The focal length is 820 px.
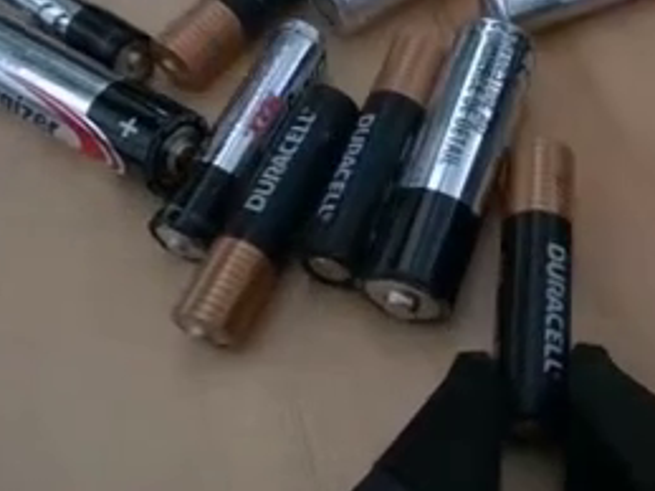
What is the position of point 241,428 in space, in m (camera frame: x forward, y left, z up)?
(0.107, 0.011, -0.024)

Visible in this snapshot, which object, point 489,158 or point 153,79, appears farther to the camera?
point 153,79

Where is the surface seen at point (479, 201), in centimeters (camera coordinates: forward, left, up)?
(11.0, -2.1, 0.6)

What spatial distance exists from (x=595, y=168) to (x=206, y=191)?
56 mm

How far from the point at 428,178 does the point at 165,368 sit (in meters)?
0.043

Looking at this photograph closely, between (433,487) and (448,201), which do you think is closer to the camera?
(433,487)

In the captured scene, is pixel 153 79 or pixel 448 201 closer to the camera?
pixel 448 201

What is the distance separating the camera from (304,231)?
0.113 metres

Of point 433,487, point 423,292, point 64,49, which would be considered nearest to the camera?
point 433,487

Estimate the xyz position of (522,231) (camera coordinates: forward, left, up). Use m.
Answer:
(0.107, -0.026, 0.002)

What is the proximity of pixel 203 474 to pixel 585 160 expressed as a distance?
0.069 m

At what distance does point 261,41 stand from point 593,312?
7.0 cm

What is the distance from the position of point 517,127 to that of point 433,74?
1.5 cm

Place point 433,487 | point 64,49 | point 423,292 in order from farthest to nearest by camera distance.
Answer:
1. point 64,49
2. point 423,292
3. point 433,487

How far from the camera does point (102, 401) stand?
0.112 metres

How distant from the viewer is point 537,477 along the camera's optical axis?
99mm

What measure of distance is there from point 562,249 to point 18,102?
0.274ft

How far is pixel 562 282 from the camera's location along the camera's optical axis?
0.104 metres

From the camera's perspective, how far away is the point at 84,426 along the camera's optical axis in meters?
0.110

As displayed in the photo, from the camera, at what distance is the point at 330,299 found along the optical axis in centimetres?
11.4

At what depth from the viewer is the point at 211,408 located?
109mm

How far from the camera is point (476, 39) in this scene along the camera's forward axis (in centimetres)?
11.8

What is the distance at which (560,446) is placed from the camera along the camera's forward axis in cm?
10.0
